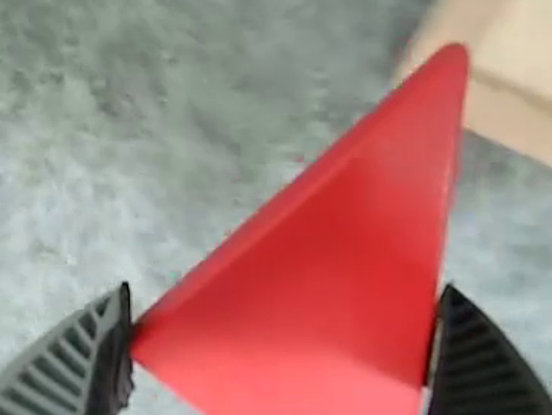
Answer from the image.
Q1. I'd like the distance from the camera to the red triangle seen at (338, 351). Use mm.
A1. 124 millimeters

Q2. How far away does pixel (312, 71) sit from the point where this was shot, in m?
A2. 0.173 meters

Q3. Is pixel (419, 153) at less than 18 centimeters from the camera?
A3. yes

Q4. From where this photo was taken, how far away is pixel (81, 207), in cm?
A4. 18.5 centimeters

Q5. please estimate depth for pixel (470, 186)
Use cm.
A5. 18.0 centimeters

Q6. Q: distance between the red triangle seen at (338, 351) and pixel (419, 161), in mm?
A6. 36 millimeters

